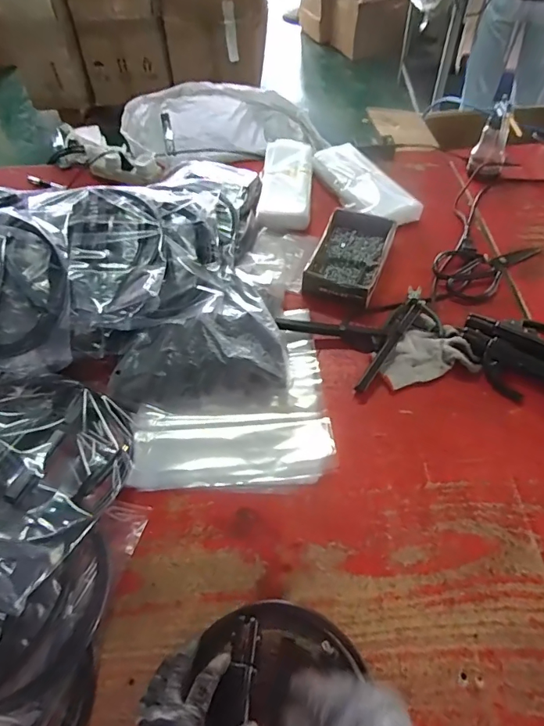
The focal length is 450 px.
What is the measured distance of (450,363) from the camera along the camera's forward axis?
27.57 inches

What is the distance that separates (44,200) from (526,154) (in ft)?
3.365

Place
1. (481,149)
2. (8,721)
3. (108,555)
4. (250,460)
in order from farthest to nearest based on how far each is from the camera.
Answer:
(481,149) → (250,460) → (108,555) → (8,721)

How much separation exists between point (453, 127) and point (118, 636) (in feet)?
6.356

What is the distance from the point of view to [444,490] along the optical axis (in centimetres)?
59.3

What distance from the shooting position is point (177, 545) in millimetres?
570

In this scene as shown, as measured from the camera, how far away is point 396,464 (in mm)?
618

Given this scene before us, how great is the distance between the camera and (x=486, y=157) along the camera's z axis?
990 mm

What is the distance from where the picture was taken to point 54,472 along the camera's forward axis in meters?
0.601

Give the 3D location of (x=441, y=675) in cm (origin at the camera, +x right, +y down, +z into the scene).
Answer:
(17.7, 32.7, 47.6)

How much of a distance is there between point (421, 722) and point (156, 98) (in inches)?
56.24

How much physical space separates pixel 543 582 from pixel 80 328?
699 millimetres

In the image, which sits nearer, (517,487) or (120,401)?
(517,487)

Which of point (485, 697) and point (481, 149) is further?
point (481, 149)

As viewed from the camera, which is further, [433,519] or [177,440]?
[177,440]

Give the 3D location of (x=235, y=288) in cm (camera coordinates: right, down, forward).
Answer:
(-6.1, -12.5, 76.0)

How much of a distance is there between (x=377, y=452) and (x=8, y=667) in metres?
0.487

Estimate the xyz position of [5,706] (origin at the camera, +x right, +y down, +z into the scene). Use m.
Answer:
(-0.265, 0.342, 0.453)

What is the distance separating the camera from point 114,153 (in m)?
1.055

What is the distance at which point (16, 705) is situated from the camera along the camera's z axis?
1.492ft

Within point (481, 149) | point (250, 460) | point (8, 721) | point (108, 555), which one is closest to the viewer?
point (8, 721)

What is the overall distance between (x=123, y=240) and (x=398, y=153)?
0.707m

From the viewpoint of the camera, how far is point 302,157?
101.6cm
